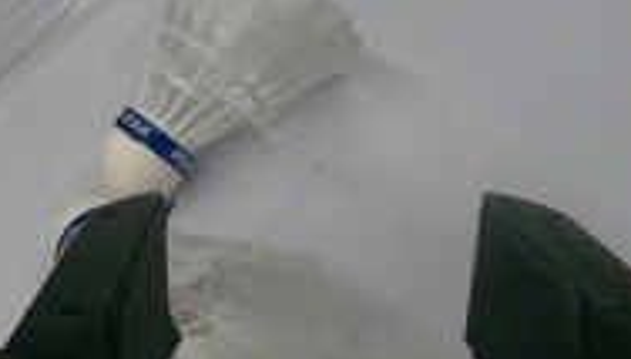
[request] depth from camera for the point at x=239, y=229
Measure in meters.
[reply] 0.209 meters
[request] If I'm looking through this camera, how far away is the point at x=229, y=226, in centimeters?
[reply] 21.0 centimeters
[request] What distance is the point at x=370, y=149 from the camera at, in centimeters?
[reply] 22.1 centimeters
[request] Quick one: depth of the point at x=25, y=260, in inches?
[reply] 8.3 inches
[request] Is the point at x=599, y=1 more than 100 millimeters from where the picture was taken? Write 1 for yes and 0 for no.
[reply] 1
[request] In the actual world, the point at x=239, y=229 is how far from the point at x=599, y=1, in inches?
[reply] 5.4 inches
